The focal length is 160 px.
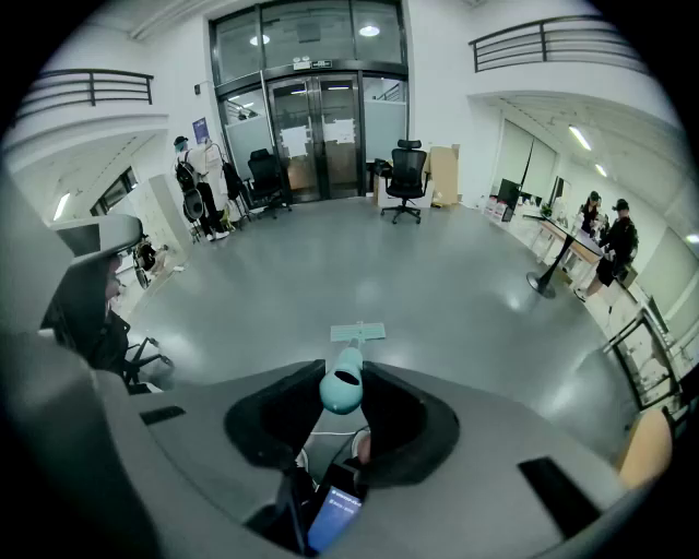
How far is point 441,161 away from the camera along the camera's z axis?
2544mm

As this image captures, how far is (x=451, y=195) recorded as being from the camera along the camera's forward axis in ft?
9.662

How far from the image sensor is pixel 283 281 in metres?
1.590

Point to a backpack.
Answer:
(190, 180)

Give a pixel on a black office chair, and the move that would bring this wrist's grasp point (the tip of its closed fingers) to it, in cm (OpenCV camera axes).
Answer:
[407,176], offset (89.5, -163.0, 206.9)

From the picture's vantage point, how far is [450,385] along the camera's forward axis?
0.213 ft

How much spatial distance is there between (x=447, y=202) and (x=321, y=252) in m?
2.940

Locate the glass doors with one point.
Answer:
(317,115)

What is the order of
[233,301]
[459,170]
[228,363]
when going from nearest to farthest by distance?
[228,363] < [233,301] < [459,170]

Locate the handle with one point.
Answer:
(342, 388)

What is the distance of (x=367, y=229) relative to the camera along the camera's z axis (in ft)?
7.326

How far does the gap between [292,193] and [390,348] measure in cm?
324.0

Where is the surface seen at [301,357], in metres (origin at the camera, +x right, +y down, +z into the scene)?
(-0.322, 0.528, 1.046)

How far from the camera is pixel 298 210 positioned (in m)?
2.900

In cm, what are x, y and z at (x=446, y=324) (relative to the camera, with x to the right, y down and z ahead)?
(75.5, 34.6, 115.6)

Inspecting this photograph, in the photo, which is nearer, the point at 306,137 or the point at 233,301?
the point at 233,301

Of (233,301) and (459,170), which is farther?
(459,170)

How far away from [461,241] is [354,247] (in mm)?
1498

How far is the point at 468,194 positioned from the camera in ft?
9.907

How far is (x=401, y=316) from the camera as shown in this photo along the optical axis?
1.248 meters

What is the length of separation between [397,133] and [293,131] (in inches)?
75.60
